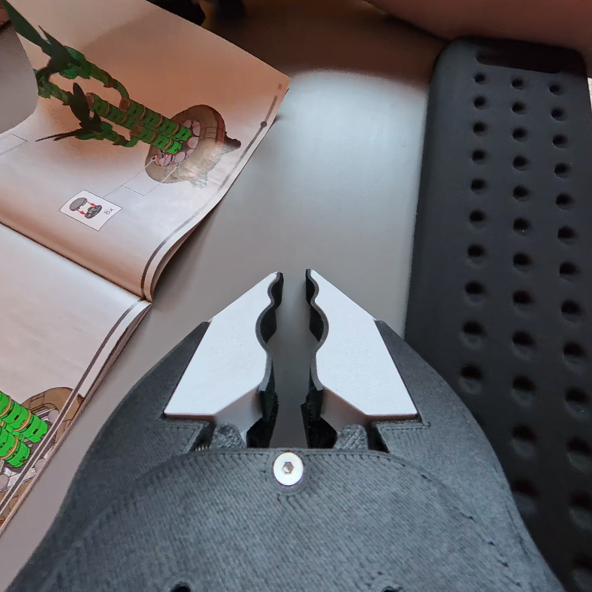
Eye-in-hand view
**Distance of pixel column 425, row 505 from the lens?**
1.8 inches.

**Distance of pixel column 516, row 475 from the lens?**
4.3 inches.

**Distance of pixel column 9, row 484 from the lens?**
5.2 inches.

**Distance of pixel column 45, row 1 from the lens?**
5.8 inches.

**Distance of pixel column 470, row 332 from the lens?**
5.0 inches.

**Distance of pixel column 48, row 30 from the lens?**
6.2 inches.

